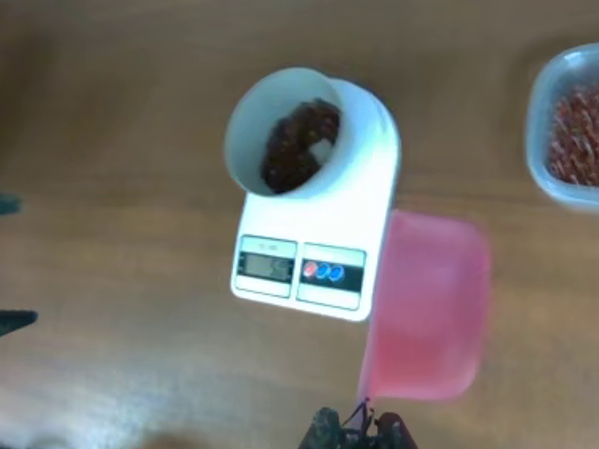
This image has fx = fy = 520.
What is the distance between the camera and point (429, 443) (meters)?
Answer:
0.412
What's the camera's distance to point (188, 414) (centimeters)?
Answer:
54.6
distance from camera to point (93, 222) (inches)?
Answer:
27.4
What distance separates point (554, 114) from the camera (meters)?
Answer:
0.379
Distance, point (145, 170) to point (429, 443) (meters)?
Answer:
0.463
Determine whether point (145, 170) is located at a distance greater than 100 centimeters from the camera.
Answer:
No
